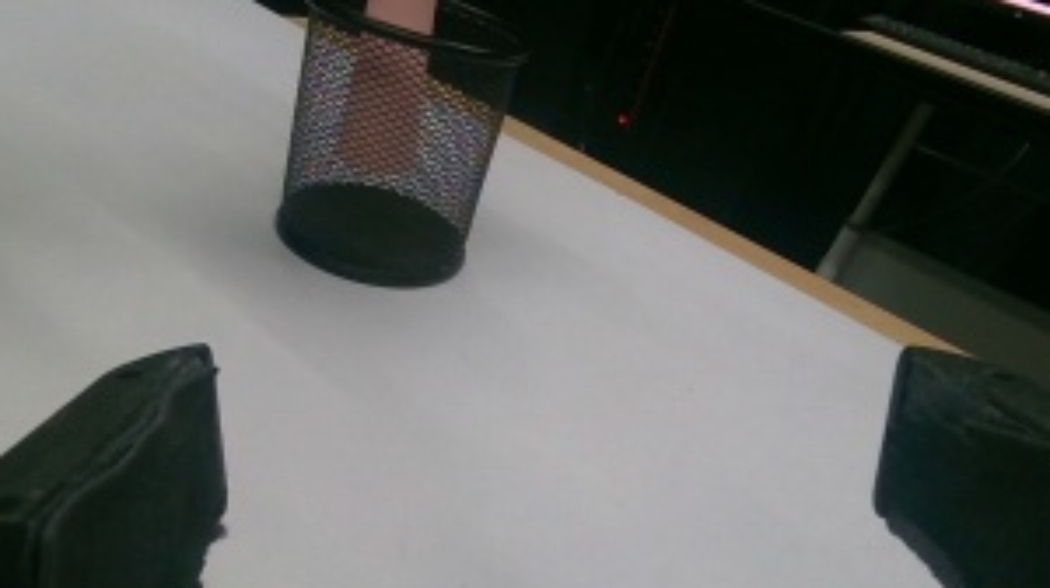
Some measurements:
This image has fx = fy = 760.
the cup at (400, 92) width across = 7.4 cm.
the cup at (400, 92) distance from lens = 26.5 cm.
